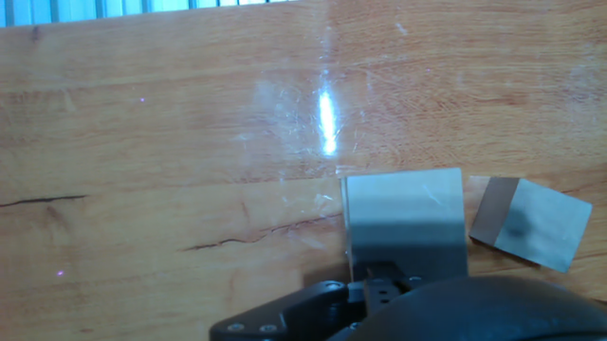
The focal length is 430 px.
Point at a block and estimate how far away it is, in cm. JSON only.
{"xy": [532, 219], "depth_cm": 32.8}
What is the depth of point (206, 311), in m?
0.404
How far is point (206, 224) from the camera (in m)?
0.404
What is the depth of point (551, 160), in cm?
38.8
